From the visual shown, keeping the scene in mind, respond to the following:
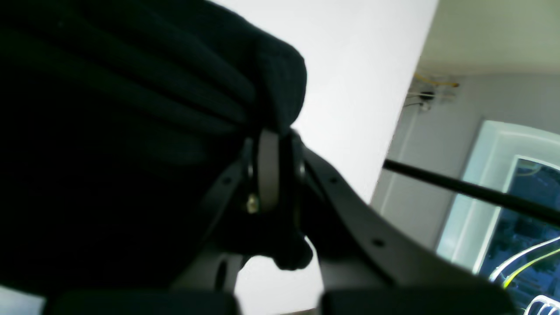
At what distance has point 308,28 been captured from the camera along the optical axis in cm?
20.8

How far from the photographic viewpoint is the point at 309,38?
0.692ft

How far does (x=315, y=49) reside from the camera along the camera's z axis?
218mm

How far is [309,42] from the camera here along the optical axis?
0.212 meters

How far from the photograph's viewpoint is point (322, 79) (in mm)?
230
